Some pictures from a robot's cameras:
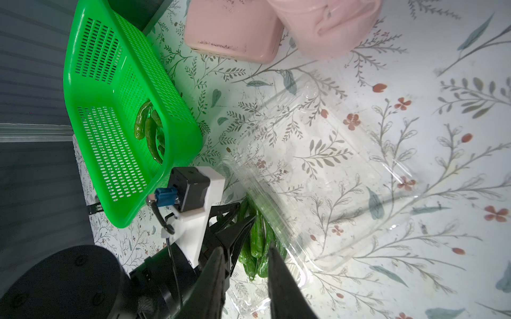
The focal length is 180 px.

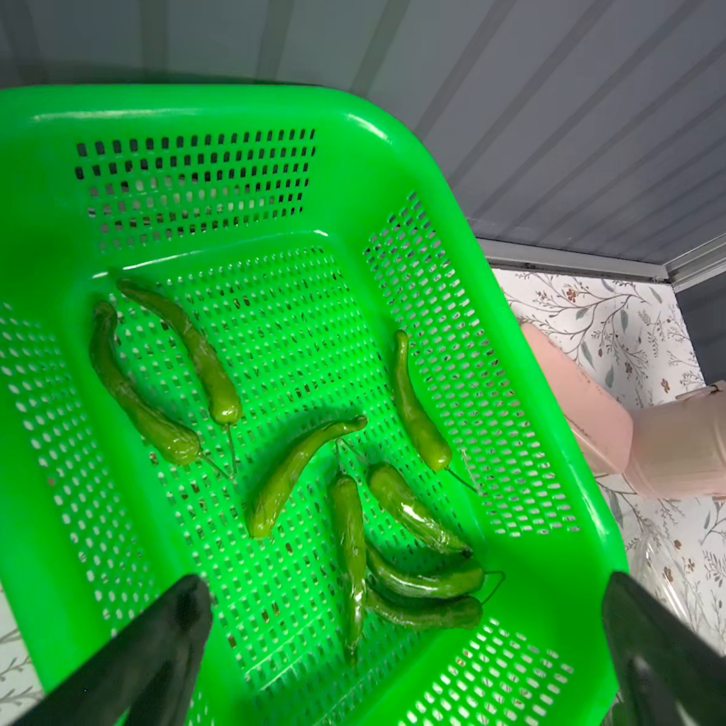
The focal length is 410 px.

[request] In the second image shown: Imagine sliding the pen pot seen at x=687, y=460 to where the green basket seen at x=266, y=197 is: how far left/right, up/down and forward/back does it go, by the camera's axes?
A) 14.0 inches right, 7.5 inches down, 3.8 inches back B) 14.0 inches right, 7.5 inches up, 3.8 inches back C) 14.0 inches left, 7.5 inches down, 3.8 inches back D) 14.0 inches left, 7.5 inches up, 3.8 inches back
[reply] D
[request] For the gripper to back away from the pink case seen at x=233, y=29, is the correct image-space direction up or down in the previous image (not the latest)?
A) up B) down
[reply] B
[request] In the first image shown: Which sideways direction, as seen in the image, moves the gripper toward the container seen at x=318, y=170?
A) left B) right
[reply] B
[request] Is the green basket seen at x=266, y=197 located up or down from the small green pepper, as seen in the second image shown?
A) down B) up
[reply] B
